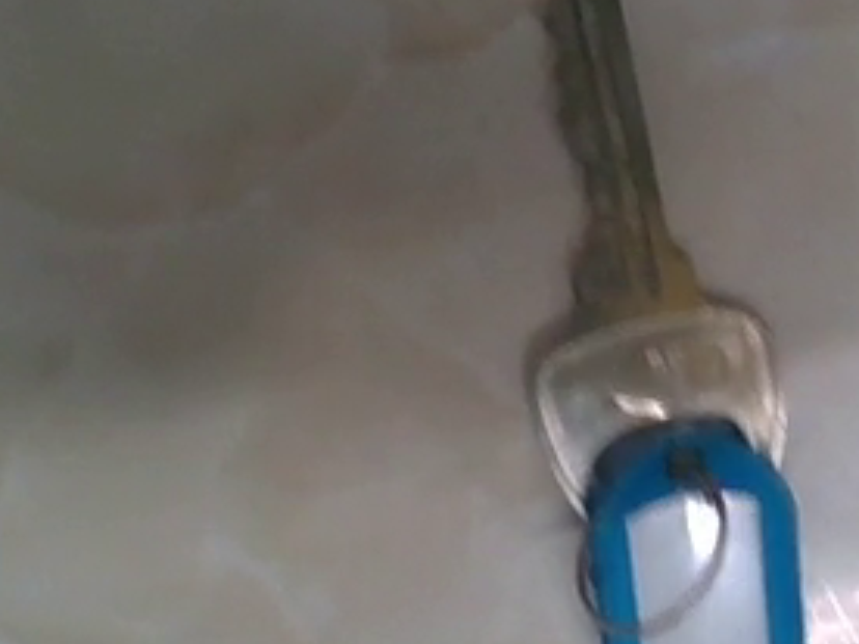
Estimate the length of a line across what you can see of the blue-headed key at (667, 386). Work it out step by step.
Real size ≈ 2.4 cm
Endpoints: (538, 416), (769, 364)
Size in pixels = √((769 − 538)² + (416 − 364)²) = 237 px
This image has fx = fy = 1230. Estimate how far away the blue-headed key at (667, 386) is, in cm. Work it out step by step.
Depth = focal length × real size ÷ size in pixels = 1230 × 2.4 ÷ 237 = 12.5 cm
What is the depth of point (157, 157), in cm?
11.4
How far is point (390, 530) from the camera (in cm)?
12.7
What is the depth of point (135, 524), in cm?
12.6
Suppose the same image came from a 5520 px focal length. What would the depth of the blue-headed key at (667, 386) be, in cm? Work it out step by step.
Depth = focal length × real size ÷ size in pixels = 5520 × 2.4 ÷ 237 = 55.9 cm
